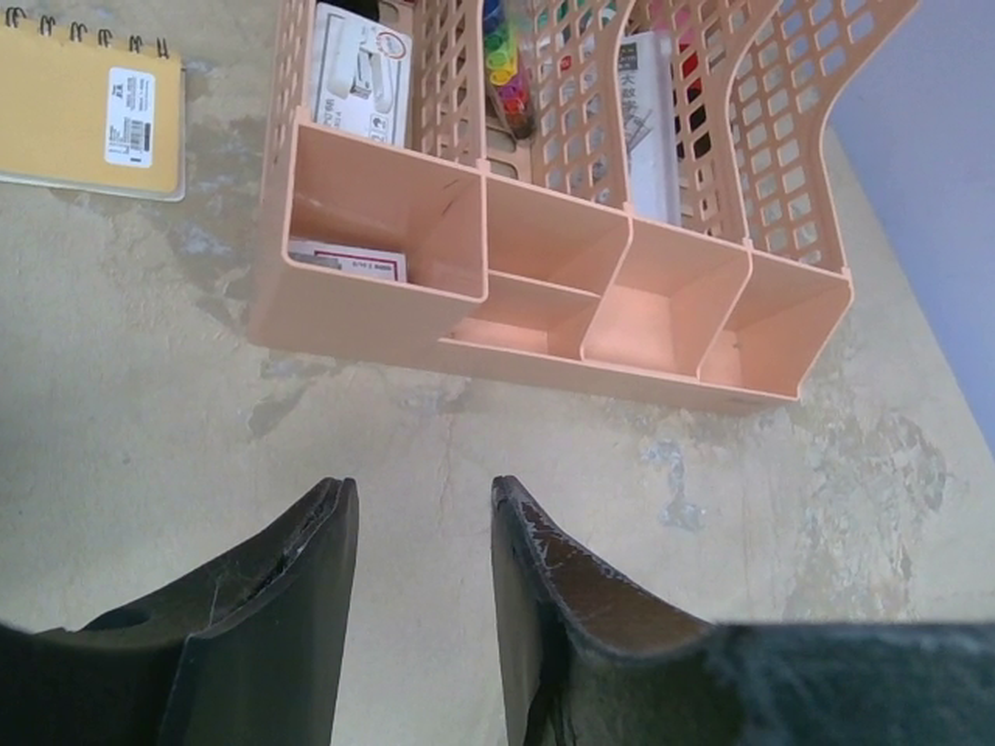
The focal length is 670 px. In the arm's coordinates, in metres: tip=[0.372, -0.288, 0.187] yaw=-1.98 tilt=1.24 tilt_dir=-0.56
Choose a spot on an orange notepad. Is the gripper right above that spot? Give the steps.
Orange notepad: pixel (47, 100)
Where the gripper would land: (276, 567)
Offset right in the image ≈ -0.126 m
Offset up in the image ≈ 0.196 m
Image right, in the arm's axes = (cos(yaw), sin(yaw)) = (cos(-1.98), sin(-1.98)) = (-0.398, -0.917)
Image up, in the arm's axes = (-sin(yaw), cos(yaw)) = (0.917, -0.398)
Move = offset right × image right + offset up × image up = -0.126 × (-0.398, -0.917) + 0.196 × (0.917, -0.398) = (0.230, 0.038) m
Target = tip + move = (0.372, -0.288) + (0.230, 0.038) = (0.602, -0.250) m
Distance to move = √(0.230² + 0.038²) = 0.233 m
Lined up (within 0.02 m)? 0.233 ≥ 0.02, so no
